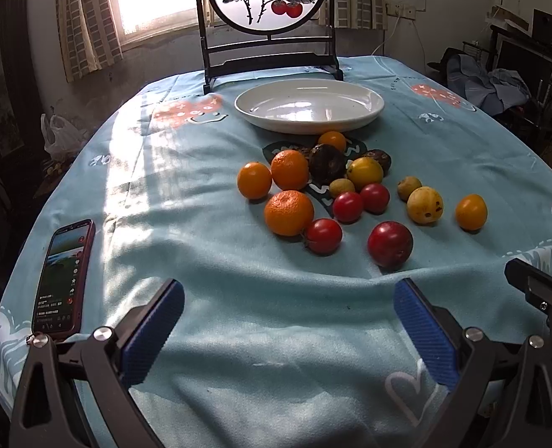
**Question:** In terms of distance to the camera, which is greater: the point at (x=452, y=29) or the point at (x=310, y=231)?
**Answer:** the point at (x=452, y=29)

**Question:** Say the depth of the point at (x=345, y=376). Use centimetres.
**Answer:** approx. 13.1 cm

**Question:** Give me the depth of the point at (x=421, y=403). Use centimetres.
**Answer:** approx. 11.3 cm

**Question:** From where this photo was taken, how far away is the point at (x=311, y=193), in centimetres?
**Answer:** approx. 28.5 cm

